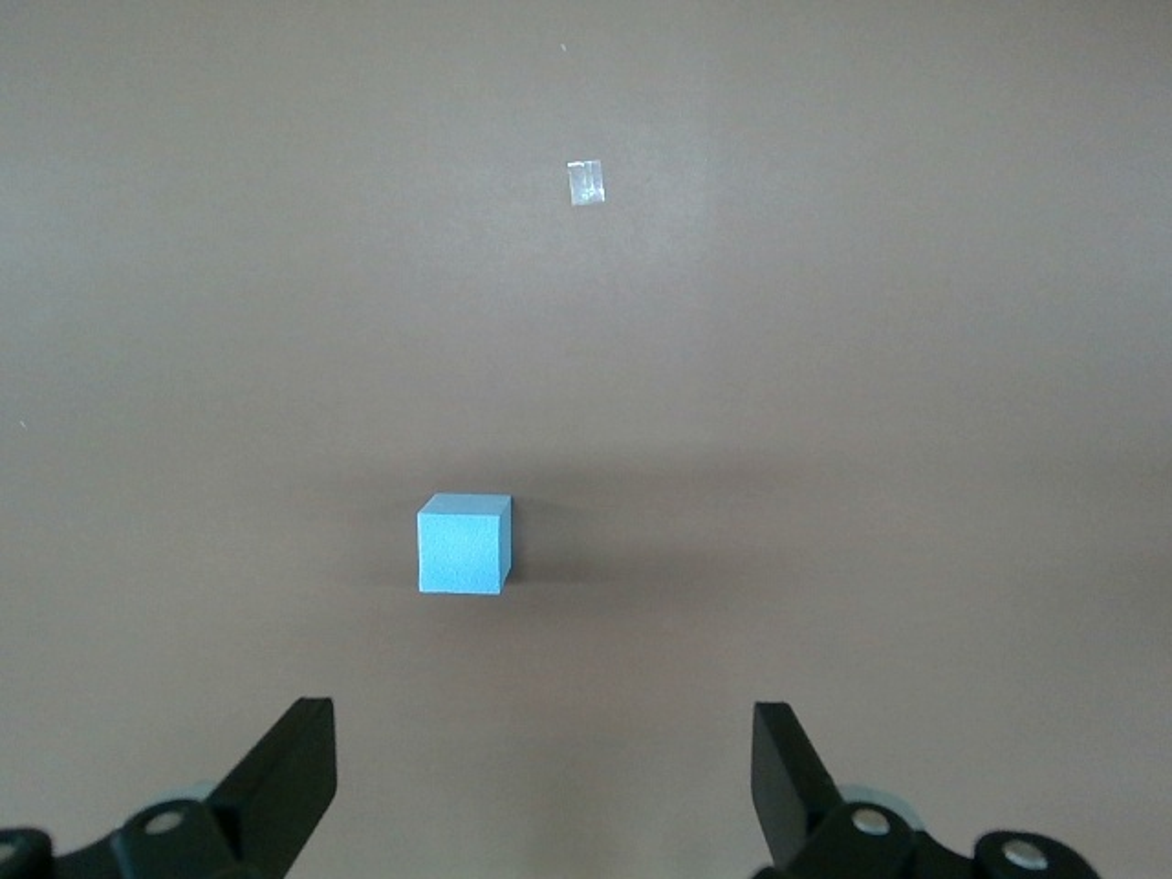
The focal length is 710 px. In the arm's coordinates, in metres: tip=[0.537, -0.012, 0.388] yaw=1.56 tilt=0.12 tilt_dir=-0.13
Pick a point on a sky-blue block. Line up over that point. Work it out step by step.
Sky-blue block: pixel (466, 530)
Spot straight below the gripper: (585, 423)
Error right in the image ~ -0.084 m
Error up in the image ~ -0.066 m
Image right, in the arm's axes = (cos(yaw), sin(yaw)) = (cos(1.56), sin(1.56)) = (0.011, 1.000)
Image up, in the arm's axes = (-sin(yaw), cos(yaw)) = (-1.000, 0.011)
Move = error right * image right + error up * image up = -0.084 * (0.011, 1.000) + (-0.066) * (-1.000, 0.011) = (0.065, -0.085) m
New position = tip + move = (0.537, -0.012) + (0.065, -0.085) = (0.602, -0.097) m
Distance to move = sqrt(0.065**2 + (-0.085)**2) = 0.107 m
Lined up already (within 0.02 m)? 0.107 >= 0.02, so no
